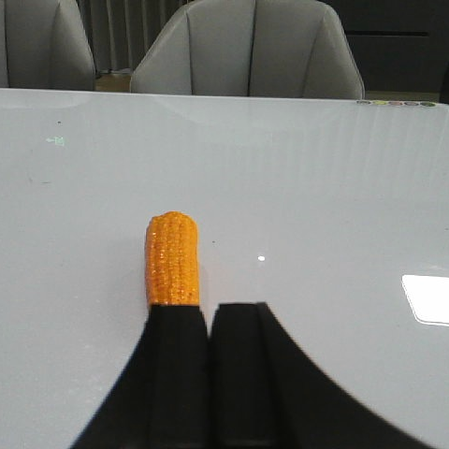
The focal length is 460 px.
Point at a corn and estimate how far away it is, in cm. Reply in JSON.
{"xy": [172, 259], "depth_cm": 35.2}
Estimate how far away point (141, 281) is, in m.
0.393
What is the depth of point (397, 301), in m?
0.373
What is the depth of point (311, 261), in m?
0.420
